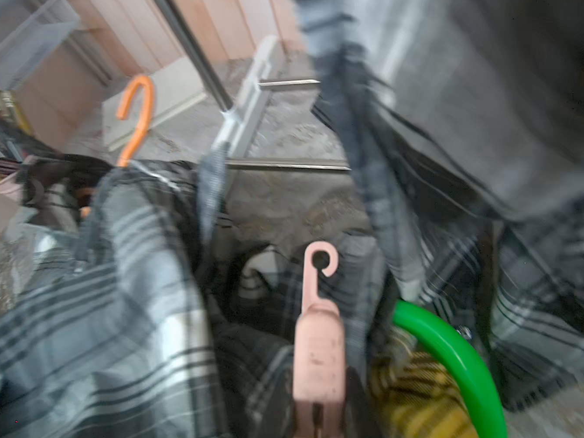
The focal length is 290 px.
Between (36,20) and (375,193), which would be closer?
(375,193)

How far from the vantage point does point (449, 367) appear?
0.167 metres

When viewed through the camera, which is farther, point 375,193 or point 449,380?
point 449,380

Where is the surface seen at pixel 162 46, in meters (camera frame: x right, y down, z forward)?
(-0.280, -0.354, 0.677)

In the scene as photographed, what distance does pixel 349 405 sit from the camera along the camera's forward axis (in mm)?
74

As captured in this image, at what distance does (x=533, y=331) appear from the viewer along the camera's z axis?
181mm

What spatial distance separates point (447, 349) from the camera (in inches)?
6.66

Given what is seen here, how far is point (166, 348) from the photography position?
142 millimetres

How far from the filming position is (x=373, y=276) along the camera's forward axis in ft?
0.590

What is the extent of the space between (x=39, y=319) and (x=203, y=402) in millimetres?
110

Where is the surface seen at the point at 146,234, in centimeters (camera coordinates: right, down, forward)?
(-7.8, 0.8, 16.8)

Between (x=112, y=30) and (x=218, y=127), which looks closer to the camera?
(x=218, y=127)

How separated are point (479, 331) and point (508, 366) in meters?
0.030

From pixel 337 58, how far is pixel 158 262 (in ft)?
0.416

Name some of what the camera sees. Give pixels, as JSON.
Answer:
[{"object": "yellow plaid shirt", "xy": [421, 410]}, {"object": "pink clothespin", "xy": [319, 354]}]

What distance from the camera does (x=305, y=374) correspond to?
0.238 feet

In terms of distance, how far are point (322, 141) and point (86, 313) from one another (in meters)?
0.348

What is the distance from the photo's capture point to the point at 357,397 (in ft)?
0.252
